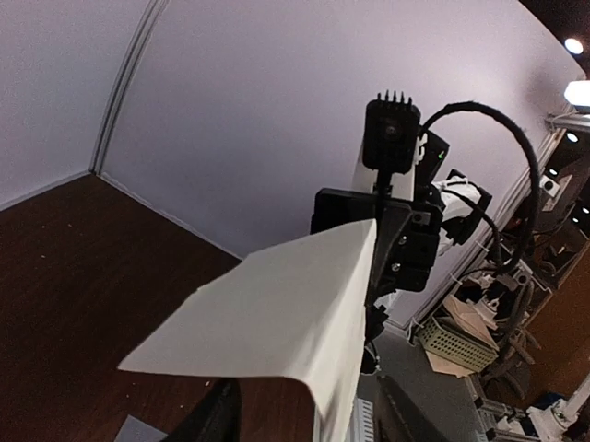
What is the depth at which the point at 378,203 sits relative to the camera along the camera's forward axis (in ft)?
0.72

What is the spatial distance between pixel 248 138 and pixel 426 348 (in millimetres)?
731

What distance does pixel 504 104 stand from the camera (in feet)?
1.98

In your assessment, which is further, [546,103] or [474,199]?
[546,103]

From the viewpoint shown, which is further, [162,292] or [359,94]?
[359,94]

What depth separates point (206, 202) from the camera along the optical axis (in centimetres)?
76.0

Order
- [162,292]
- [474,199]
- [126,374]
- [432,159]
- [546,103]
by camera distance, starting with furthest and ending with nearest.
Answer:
[546,103]
[162,292]
[474,199]
[126,374]
[432,159]

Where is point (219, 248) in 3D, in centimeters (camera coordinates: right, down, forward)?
(-20.4, 4.3, 74.3)

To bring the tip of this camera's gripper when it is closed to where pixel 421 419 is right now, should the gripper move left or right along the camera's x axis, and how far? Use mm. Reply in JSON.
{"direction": "right", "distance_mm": 29}

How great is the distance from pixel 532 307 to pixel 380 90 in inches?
108.17

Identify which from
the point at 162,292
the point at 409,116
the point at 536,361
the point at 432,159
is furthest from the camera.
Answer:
the point at 536,361

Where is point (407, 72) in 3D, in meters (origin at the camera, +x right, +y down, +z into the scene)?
(0.235, -0.355, 0.609)

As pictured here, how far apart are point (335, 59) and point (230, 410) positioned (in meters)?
0.69

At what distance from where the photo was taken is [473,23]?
0.54 m

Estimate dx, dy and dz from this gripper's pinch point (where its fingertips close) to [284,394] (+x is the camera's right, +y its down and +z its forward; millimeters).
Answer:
(-32, 219, 374)

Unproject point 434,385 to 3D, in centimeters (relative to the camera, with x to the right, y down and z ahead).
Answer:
(33.5, 39.4, 67.7)

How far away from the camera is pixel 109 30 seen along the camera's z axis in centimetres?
49.8

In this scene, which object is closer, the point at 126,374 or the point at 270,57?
the point at 126,374

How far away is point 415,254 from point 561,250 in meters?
3.54

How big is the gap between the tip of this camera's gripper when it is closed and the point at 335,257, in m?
0.07

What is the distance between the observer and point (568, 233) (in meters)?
2.67

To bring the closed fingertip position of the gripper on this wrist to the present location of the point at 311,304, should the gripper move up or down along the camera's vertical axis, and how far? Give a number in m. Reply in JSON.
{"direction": "up", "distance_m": 0.026}

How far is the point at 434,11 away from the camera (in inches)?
21.51

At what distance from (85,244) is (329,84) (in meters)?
0.61

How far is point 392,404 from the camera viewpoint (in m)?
0.07

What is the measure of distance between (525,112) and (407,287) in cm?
69.1

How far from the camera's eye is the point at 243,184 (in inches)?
28.98
